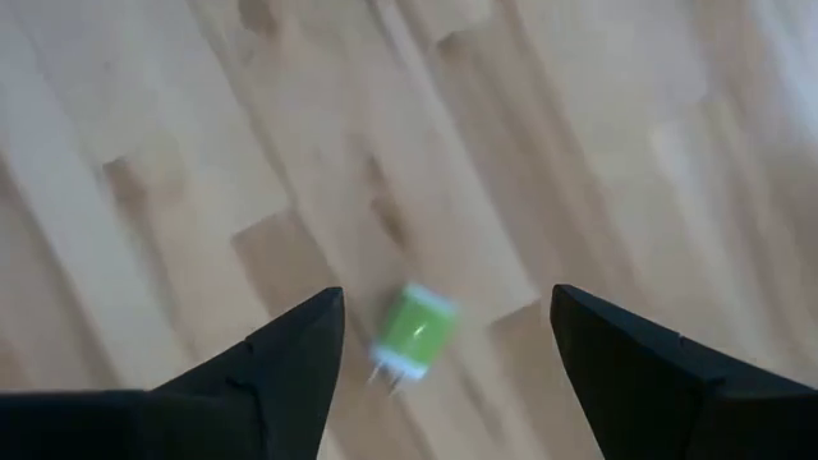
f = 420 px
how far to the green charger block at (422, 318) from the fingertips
0.085m
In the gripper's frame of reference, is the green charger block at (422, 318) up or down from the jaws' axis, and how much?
down: 0.049m
